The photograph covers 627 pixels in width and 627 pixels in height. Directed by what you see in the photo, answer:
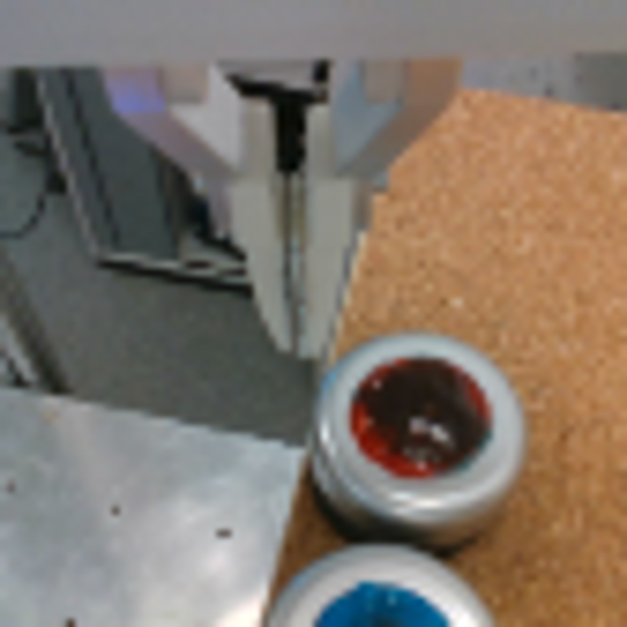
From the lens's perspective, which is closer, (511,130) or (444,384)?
(444,384)

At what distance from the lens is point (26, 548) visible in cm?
68.9

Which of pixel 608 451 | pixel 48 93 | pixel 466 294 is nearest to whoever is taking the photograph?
pixel 608 451

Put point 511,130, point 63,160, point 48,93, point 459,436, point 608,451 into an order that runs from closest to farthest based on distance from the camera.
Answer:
1. point 459,436
2. point 608,451
3. point 511,130
4. point 48,93
5. point 63,160

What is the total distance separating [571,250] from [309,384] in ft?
4.83

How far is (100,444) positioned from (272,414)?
39.10 inches

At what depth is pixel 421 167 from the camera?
36.4 cm

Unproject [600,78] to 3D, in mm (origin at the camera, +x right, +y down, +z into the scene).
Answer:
(399, -338, 1129)

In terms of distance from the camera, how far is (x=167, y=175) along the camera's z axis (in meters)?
1.76

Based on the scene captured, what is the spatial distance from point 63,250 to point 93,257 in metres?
0.11

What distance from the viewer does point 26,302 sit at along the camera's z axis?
2.304ft

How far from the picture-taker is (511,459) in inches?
9.35

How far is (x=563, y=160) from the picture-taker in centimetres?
36.9

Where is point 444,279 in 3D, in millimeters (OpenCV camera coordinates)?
(51, -15, 325)

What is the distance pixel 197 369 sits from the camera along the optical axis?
1.80 m

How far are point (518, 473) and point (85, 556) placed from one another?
0.54 meters

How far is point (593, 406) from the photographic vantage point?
0.29 metres

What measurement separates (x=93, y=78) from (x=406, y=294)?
1401mm

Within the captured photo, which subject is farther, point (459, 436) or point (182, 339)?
point (182, 339)

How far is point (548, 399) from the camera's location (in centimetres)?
29.2

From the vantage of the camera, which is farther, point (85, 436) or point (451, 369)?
point (85, 436)

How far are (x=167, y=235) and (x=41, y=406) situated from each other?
111.7 cm

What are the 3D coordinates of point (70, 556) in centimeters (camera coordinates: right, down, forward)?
(-21.6, 20.9, 68.6)
